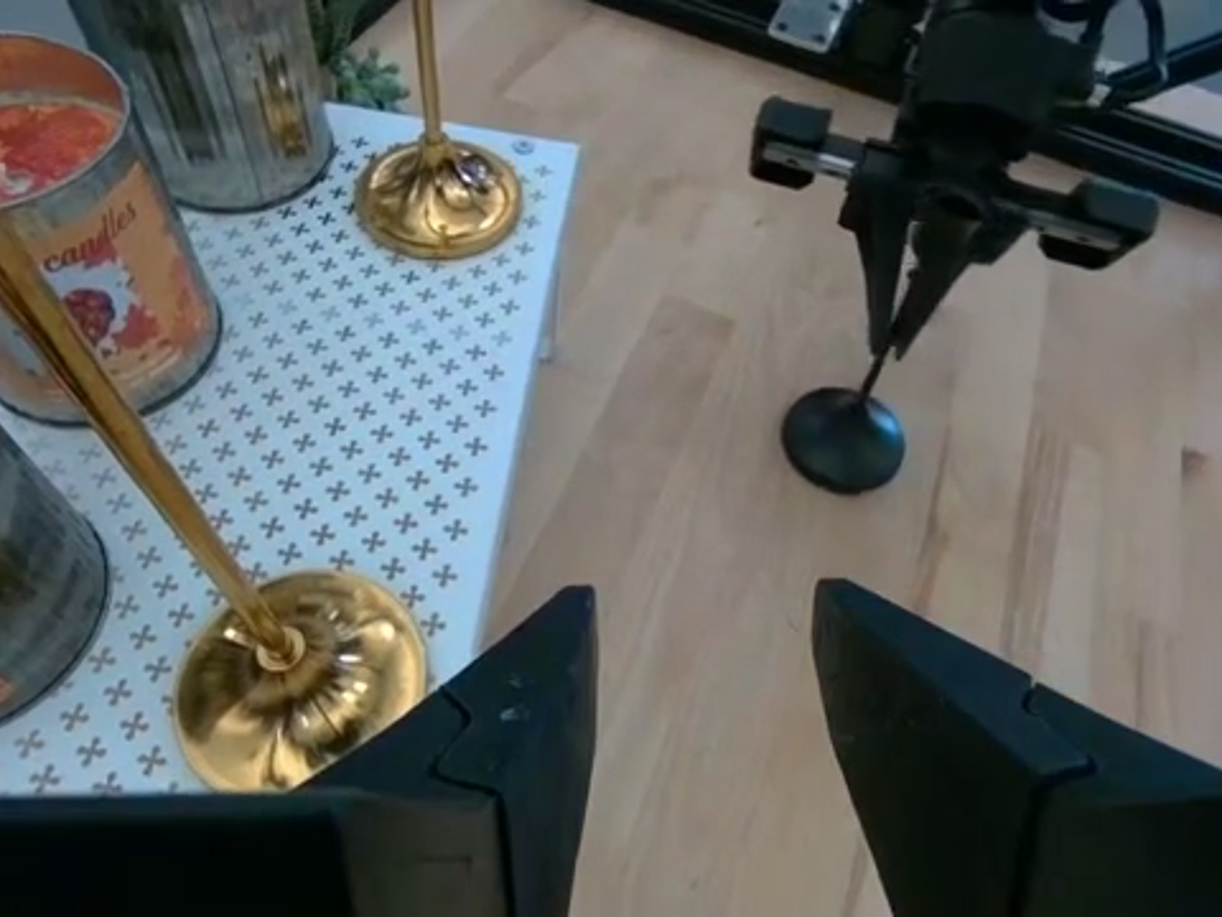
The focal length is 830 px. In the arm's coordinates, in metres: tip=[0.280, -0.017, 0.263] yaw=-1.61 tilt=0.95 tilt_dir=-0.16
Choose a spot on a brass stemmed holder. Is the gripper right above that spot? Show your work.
Brass stemmed holder: at (301, 673)
Going straight down, the gripper lands at: (535, 884)
Gap right in the picture ≈ -0.075 m
Gap up in the picture ≈ 0.029 m
Picture right, in the arm's axes = (cos(yaw), sin(yaw)) = (cos(-1.61), sin(-1.61)) = (-0.039, -0.999)
Picture up, in the arm's axes = (-sin(yaw), cos(yaw)) = (0.999, -0.039)
Move = gap right · picture right + gap up · picture up = -0.075 · (-0.039, -0.999) + 0.029 · (0.999, -0.039) = (0.032, 0.074) m
Target = tip + move = (0.280, -0.017) + (0.032, 0.074) = (0.312, 0.057) m
Distance to move = √(0.032² + 0.074²) = 0.081 m
Lined up (within 0.02 m)? 0.081 ≥ 0.02, so no
